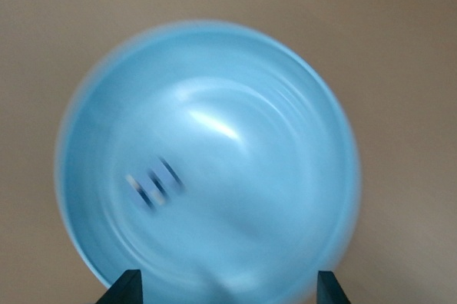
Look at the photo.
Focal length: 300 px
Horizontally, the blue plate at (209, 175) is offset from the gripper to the left.
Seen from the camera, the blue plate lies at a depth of twenty-one centimetres.
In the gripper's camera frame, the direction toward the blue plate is up.
